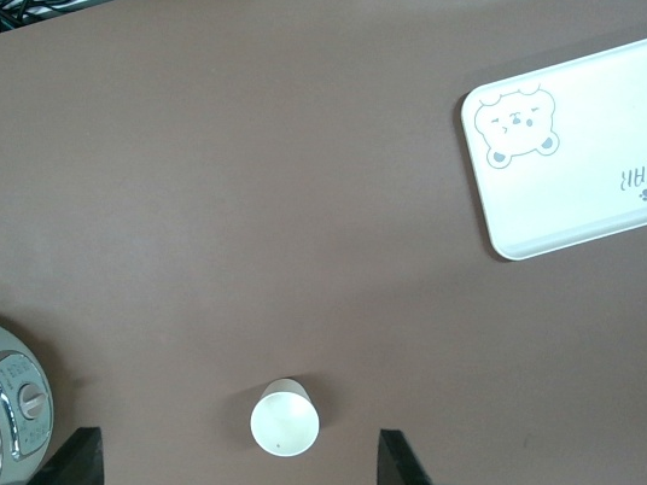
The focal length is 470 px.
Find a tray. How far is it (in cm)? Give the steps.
Location: (559, 134)
Opposite edges: (551, 67), (598, 237)
Size in the image = √((598 − 551)² + (237 − 67)²) = 176 px
Physical size ≈ 22.1 cm
Depth = focal length × physical size ÷ size in the image = 470 × 22.1 ÷ 176 = 59.0 cm
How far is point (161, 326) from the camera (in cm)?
60.8
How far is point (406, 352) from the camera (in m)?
0.61
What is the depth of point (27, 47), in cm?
58.0
